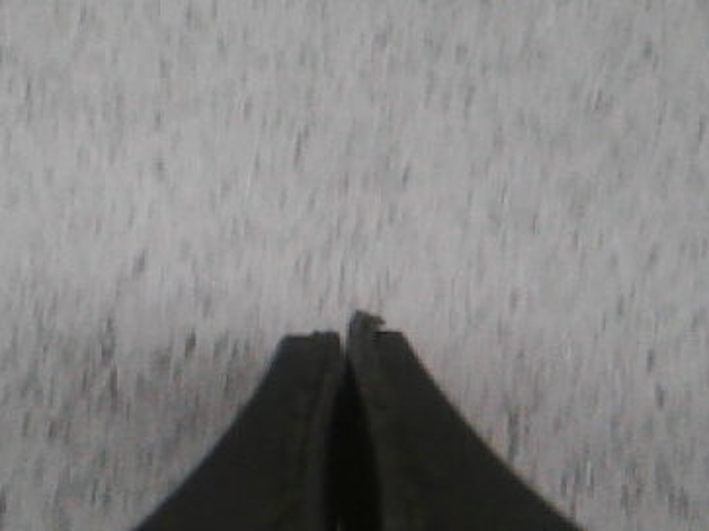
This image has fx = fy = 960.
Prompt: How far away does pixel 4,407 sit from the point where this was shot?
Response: ~187 mm

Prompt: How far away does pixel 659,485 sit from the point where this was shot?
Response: ~201 mm

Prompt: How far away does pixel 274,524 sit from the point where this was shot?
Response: ~77 mm

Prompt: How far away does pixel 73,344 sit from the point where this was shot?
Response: ~193 mm

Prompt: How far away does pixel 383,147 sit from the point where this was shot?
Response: ~217 mm

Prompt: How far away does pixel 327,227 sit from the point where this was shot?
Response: ~209 mm

